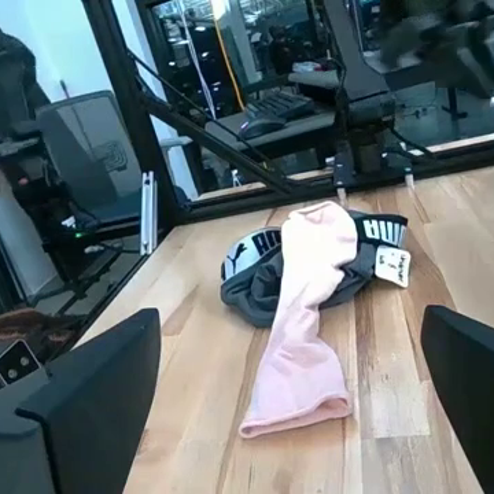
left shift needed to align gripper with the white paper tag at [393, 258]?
nope

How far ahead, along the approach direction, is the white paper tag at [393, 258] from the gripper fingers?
33.0 cm

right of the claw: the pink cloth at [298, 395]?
yep

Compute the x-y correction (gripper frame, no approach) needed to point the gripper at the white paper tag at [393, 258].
13.1 cm right, 11.4 cm down

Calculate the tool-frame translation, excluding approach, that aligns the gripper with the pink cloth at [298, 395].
2.2 cm right, 16.1 cm down

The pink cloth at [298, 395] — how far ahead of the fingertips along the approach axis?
17.5 cm

